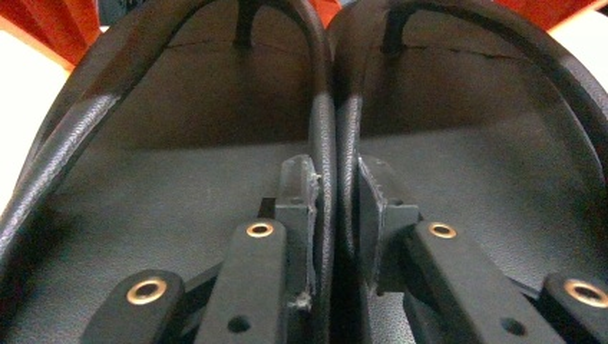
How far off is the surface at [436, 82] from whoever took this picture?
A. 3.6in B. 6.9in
B
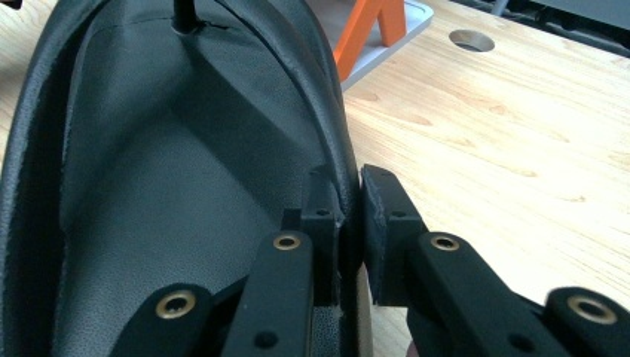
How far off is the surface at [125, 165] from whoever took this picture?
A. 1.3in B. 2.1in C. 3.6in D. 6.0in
D
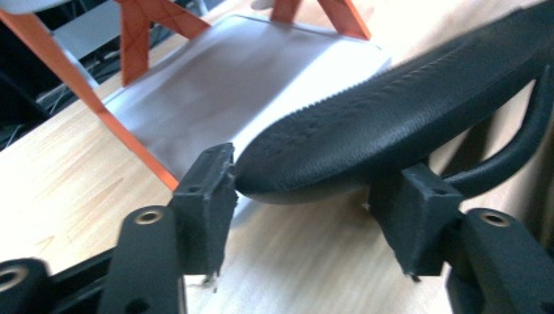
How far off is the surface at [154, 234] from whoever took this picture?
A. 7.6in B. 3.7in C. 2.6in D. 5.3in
C
